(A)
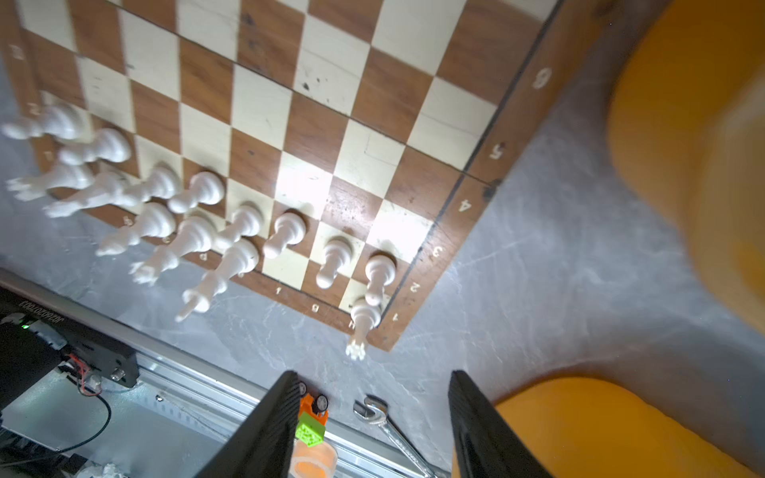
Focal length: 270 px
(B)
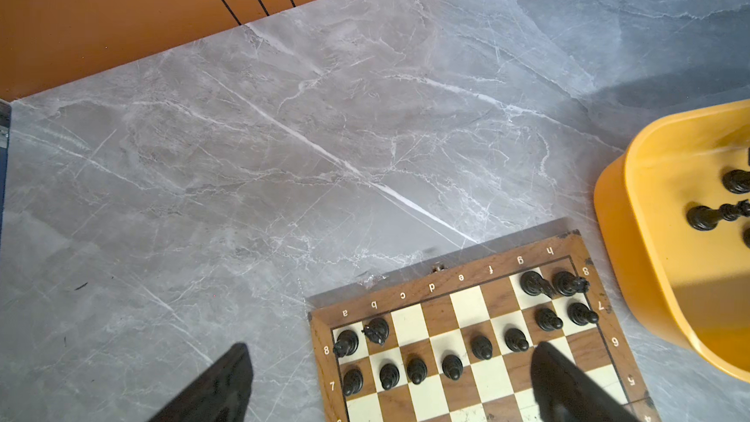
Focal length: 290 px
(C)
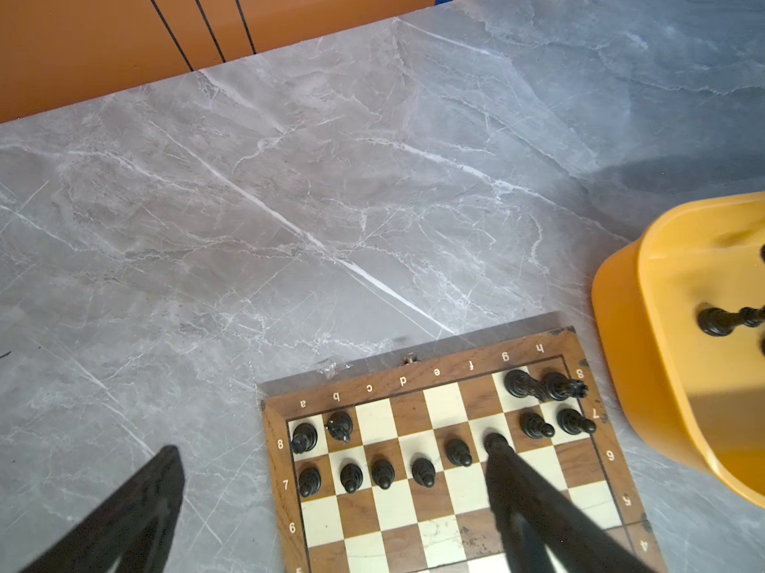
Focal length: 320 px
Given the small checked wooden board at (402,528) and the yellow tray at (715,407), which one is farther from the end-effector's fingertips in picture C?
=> yellow tray
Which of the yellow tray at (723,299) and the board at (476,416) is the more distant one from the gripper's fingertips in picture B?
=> yellow tray
